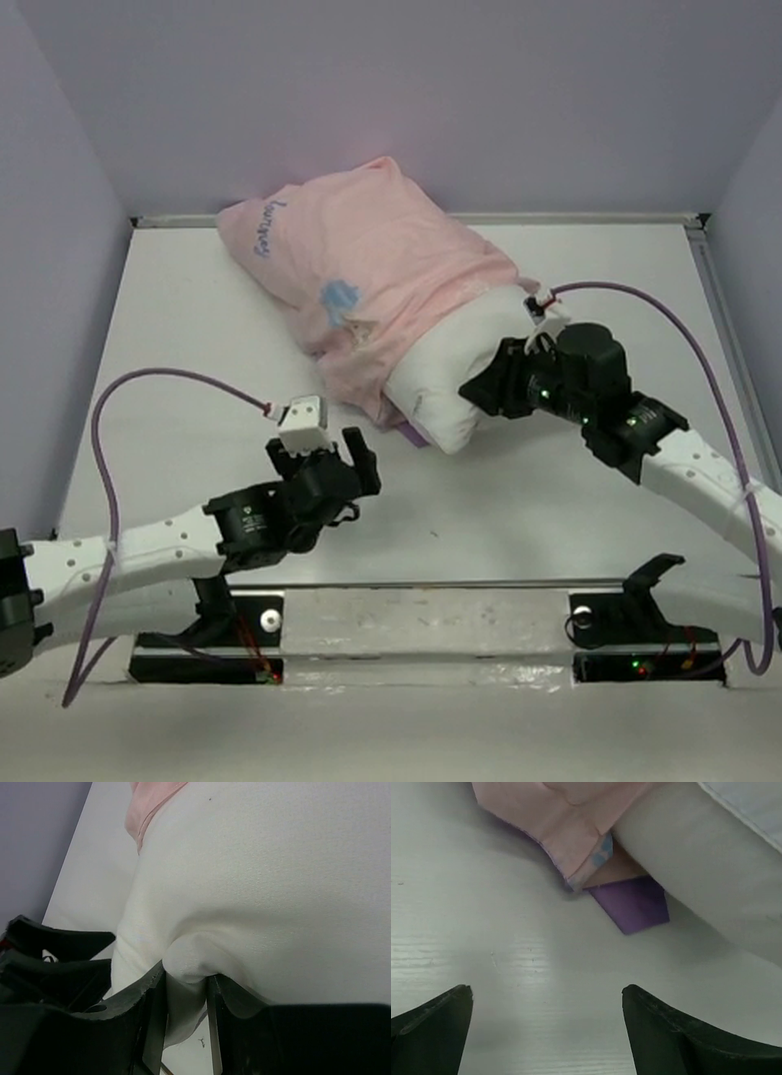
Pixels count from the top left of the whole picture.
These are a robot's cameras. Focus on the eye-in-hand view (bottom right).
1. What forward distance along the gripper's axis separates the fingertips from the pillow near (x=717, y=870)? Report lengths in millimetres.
67 mm
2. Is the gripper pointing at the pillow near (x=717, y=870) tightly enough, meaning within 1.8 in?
no
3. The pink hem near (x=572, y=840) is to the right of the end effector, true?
yes
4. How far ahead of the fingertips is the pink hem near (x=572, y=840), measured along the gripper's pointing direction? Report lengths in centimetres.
11.5 cm
